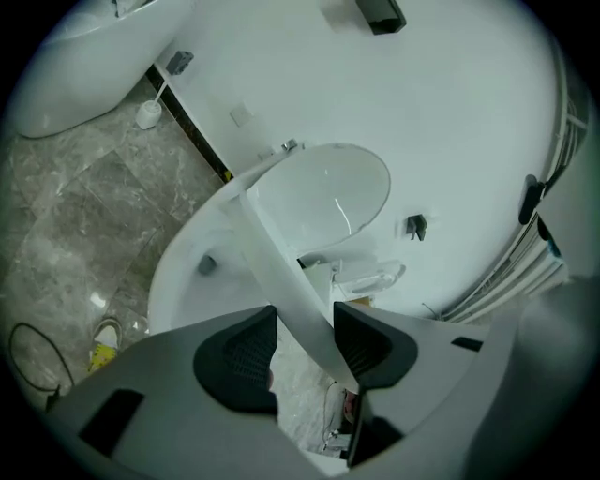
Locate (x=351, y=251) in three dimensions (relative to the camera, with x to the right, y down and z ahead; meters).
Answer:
(0.401, 0.103, 1.119)

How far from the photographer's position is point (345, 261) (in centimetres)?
122.7

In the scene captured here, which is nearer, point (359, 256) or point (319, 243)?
point (319, 243)

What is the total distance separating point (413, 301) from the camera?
1853 mm

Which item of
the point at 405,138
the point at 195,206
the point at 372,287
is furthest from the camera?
the point at 372,287

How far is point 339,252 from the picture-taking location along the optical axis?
114.5cm

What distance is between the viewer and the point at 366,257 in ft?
3.759

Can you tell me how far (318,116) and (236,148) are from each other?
42.7 centimetres

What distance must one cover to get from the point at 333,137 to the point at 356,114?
0.457 ft

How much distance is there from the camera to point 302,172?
1.200ft

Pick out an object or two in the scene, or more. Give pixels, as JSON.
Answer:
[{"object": "seat", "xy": [281, 271]}]

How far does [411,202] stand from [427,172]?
0.674 ft

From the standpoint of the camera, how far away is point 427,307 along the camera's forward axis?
205.6cm

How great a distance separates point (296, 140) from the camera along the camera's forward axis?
569mm

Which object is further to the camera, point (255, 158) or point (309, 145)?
point (255, 158)

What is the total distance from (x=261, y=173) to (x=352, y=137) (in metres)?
0.454

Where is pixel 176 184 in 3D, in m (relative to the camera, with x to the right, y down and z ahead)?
(-0.589, -0.259, 0.516)

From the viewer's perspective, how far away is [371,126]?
0.473 m
